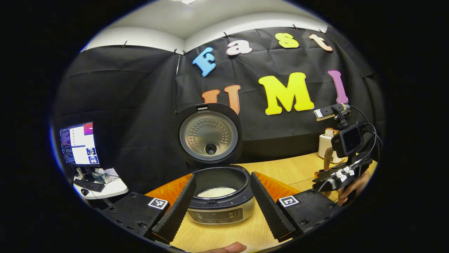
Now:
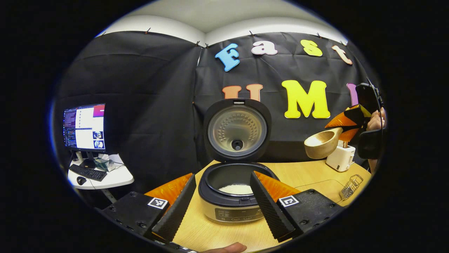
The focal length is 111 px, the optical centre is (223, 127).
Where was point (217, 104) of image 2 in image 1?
[183, 112]
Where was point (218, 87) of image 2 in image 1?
[197, 93]
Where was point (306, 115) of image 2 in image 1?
[288, 109]
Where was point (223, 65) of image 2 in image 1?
[201, 71]
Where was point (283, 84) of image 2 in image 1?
[260, 81]
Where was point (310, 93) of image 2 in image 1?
[289, 87]
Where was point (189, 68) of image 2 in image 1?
[168, 78]
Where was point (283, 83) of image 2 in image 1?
[260, 81]
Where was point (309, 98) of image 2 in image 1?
[289, 91]
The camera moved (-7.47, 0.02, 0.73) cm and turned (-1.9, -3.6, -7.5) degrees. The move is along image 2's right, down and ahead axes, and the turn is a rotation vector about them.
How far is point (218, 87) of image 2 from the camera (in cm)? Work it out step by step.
In image 1: (197, 93)
Lens distortion: too large to triangulate
Estimated depth ≈ 90.6 cm
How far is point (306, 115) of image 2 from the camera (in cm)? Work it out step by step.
In image 1: (288, 109)
Lens distortion: too large to triangulate
Estimated depth ≈ 56.0 cm
